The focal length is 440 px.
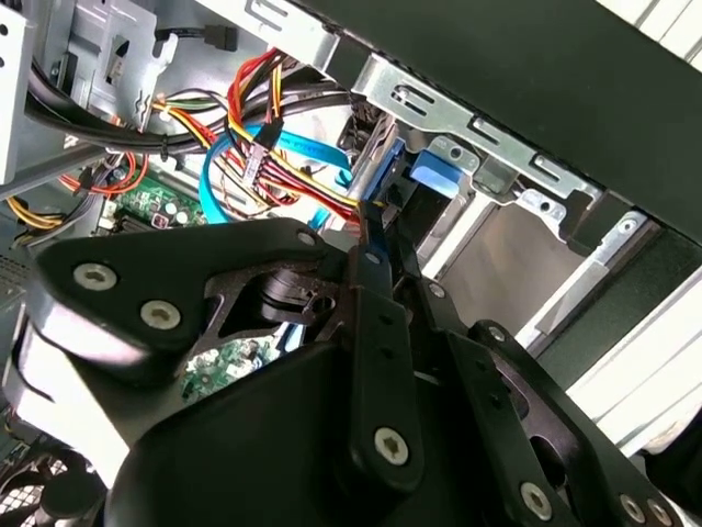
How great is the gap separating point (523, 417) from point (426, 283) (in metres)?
0.044

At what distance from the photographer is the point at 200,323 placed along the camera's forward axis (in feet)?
0.243

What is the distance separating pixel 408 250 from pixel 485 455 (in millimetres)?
78

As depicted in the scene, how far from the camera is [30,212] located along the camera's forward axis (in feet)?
0.904

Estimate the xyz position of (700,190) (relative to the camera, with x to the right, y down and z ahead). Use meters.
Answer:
(0.102, -0.021, 0.125)

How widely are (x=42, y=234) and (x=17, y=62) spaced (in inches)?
8.57

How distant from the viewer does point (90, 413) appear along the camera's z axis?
0.065 meters

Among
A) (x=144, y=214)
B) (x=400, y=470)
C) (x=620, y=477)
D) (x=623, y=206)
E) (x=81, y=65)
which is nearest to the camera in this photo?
(x=400, y=470)

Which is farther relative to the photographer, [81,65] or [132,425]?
[81,65]

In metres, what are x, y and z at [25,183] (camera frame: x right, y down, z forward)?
(-0.162, -0.039, 0.215)

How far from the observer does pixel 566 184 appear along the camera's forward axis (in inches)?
5.22

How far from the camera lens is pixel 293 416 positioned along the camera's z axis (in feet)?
0.233

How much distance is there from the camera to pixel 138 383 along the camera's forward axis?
0.226 ft

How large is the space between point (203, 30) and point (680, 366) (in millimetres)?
445

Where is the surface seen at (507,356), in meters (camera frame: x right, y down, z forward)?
(0.041, 0.025, 0.113)

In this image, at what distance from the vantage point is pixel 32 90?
0.184 meters

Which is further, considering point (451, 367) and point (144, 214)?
point (144, 214)

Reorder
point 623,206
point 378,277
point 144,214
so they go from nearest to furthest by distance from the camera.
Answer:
point 378,277, point 623,206, point 144,214

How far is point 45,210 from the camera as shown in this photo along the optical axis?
33.6cm

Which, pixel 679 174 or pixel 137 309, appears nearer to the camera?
pixel 137 309

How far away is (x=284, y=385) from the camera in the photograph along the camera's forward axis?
2.98 inches

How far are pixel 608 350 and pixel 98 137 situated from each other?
0.835 ft
